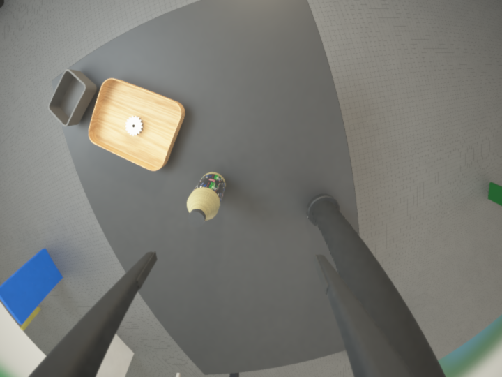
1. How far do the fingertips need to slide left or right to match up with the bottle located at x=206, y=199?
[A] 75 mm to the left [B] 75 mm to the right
[A]
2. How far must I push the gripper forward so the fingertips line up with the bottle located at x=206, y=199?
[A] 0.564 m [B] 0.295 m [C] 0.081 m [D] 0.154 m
[B]
